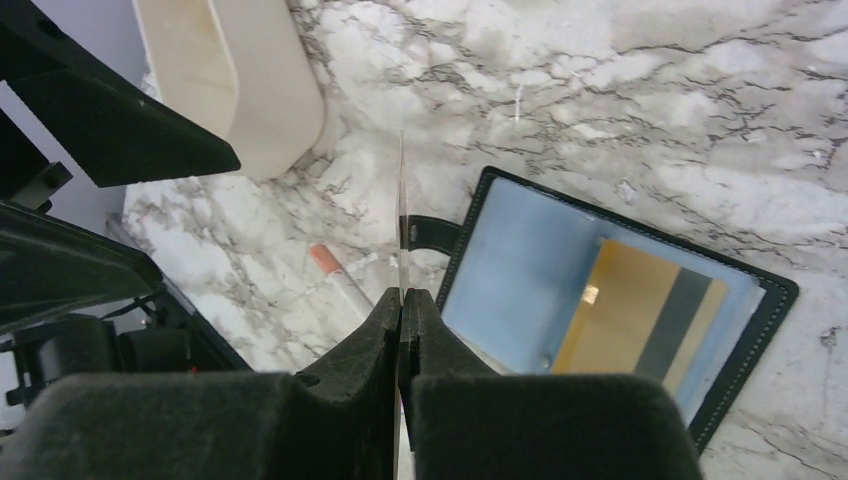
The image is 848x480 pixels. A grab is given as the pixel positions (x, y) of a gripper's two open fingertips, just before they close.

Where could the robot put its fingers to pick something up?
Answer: [[333, 290], [350, 260]]

